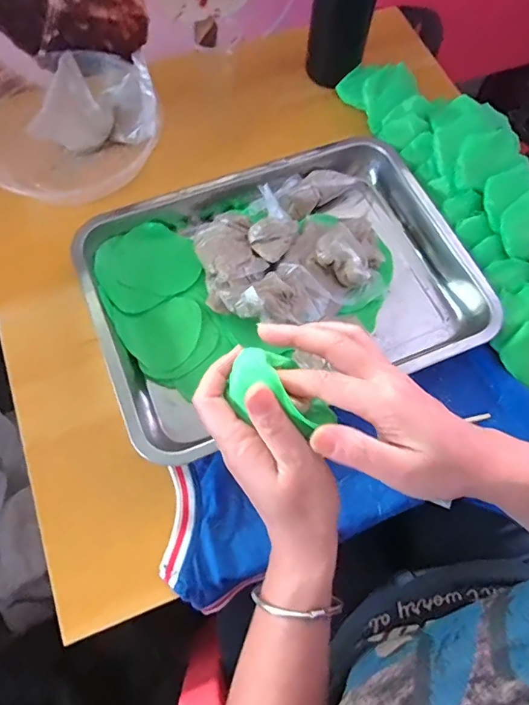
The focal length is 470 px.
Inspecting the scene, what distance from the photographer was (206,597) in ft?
1.255

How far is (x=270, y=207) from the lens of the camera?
480mm

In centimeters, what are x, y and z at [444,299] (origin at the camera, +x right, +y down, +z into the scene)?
(18.7, -5.5, 48.7)

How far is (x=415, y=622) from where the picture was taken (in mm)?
349

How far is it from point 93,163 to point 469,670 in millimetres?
587

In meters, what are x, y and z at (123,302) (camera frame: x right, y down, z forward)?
(-0.137, -0.048, 0.458)

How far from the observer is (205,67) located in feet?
1.920

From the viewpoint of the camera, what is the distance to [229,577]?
1.267 feet

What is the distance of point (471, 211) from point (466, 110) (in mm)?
127

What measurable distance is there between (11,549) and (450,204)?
2.163 ft

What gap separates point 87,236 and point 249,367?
0.278 metres

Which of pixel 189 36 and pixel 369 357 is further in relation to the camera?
pixel 189 36

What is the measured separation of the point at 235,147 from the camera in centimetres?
59.5

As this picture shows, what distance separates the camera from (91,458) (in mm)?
434

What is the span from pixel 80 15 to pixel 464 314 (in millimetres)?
553

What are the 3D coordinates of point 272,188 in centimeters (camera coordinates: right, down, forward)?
(0.9, -18.0, 51.3)

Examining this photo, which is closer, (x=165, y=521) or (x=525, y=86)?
(x=165, y=521)

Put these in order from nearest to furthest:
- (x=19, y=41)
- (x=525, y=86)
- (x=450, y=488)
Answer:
(x=450, y=488) → (x=19, y=41) → (x=525, y=86)

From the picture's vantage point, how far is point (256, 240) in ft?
1.523

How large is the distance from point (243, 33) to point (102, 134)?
25.0 centimetres

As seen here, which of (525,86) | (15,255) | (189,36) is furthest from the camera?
(525,86)

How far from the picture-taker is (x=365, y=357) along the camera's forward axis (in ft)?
0.926

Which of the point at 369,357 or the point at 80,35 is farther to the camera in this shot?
the point at 80,35
